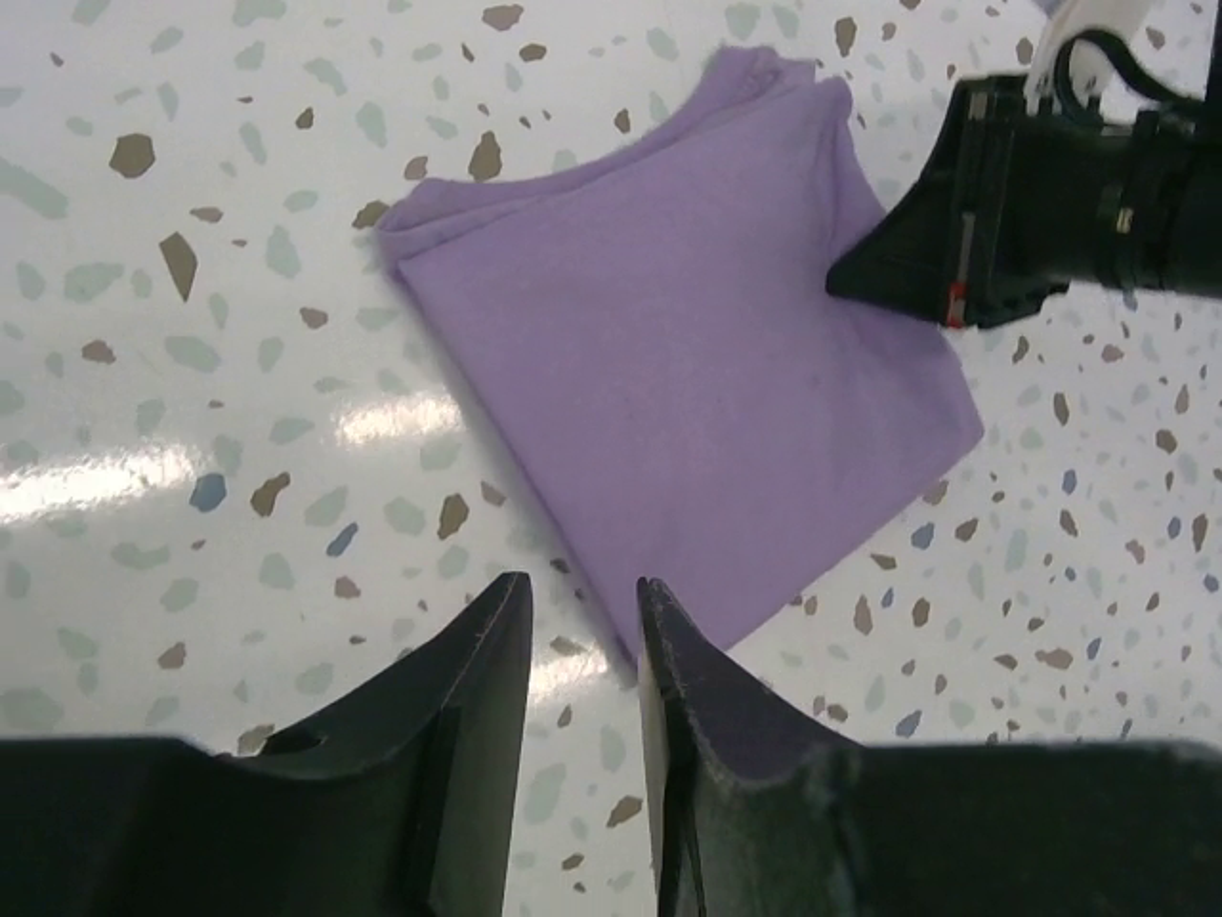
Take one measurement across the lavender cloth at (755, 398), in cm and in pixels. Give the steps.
Actual size ≈ 23.1 cm
Edge pixels: (605, 158), (850, 550)
Apparent size = √((850 − 605)² + (550 − 158)²) = 462 px
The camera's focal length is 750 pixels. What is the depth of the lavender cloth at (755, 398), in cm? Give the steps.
Depth = focal length × actual size ÷ apparent size = 750 × 23.1 ÷ 462 = 37.5 cm
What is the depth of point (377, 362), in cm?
31.6
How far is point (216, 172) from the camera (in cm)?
29.8
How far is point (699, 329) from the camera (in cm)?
35.5
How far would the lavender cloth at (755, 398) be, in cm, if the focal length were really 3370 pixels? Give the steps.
Depth = focal length × actual size ÷ apparent size = 3370 × 23.1 ÷ 462 = 168.5 cm
